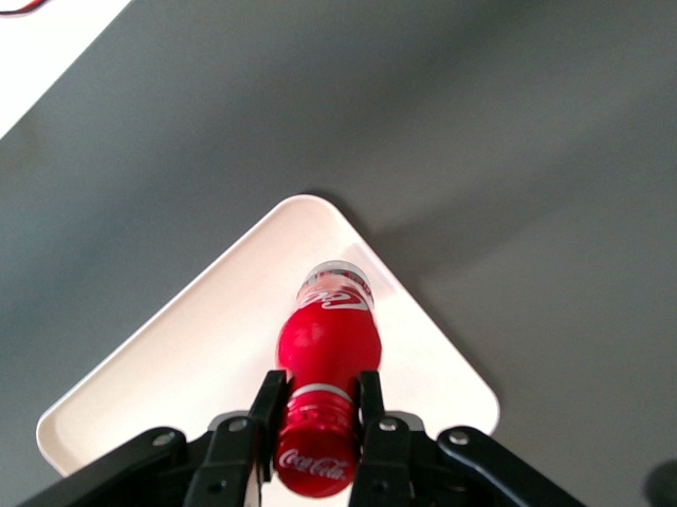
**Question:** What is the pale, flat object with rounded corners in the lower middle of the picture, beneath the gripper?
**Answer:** A white tray

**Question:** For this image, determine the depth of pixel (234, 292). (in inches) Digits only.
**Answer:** 13.2

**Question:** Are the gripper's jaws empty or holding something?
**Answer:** They are holding something between them.

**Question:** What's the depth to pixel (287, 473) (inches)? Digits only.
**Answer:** 4.7

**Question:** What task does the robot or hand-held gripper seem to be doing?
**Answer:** It seems to be picking up a Coca-Cola bottle from a tray or placing it there.

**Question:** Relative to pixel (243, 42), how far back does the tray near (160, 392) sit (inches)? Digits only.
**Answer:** 1.9

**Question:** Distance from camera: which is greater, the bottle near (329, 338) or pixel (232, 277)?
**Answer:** pixel (232, 277)

